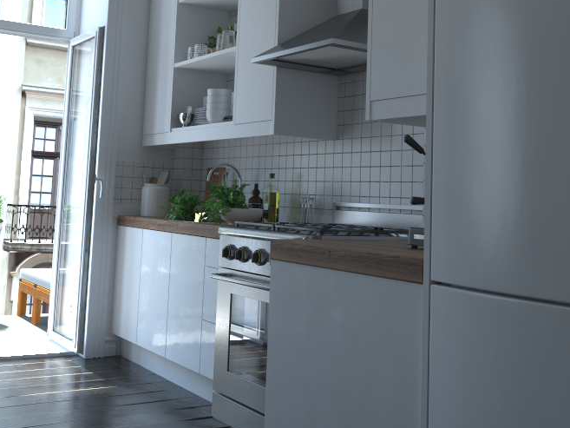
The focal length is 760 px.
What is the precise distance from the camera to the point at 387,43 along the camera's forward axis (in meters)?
2.77

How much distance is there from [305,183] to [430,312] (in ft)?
6.59

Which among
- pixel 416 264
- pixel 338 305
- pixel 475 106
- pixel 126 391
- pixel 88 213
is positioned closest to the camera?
pixel 475 106

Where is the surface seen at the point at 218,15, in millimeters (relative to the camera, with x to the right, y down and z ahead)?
(-427, -1269, 4773)

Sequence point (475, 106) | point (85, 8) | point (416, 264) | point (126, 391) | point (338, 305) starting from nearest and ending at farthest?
1. point (475, 106)
2. point (416, 264)
3. point (338, 305)
4. point (126, 391)
5. point (85, 8)

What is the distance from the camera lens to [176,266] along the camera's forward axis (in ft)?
13.8

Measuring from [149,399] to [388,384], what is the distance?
1985 millimetres

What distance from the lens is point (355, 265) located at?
241 cm

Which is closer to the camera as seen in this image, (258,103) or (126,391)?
(258,103)

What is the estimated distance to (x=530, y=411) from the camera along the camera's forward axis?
1847 mm

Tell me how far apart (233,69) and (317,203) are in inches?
44.2

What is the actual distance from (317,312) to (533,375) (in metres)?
0.88

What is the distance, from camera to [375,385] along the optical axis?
7.67 ft

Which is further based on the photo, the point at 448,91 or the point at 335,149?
the point at 335,149

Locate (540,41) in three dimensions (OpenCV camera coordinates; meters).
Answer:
(0.61, -0.41, 1.81)

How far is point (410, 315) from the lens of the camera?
7.27ft

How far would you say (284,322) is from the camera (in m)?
2.74

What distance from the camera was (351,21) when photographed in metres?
3.25

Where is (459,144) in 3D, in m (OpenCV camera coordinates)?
(0.46, -0.19, 2.04)

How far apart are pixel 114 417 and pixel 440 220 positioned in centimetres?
216

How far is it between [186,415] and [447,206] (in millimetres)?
2103

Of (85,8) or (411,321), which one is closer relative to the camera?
(411,321)

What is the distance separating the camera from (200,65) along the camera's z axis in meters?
4.51
